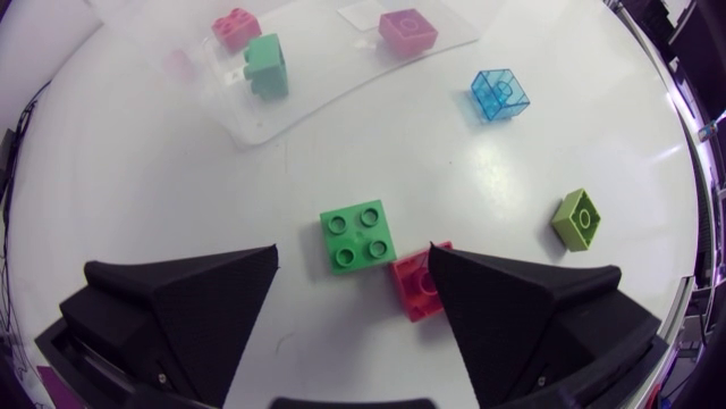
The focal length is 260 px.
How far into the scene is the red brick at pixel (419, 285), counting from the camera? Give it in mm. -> about 113 mm
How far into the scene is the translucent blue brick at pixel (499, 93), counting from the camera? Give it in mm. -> about 146 mm
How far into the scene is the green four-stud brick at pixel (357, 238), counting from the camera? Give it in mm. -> about 123 mm
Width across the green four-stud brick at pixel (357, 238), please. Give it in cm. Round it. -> about 3 cm
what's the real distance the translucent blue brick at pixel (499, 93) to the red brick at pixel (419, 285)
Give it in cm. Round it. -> about 13 cm
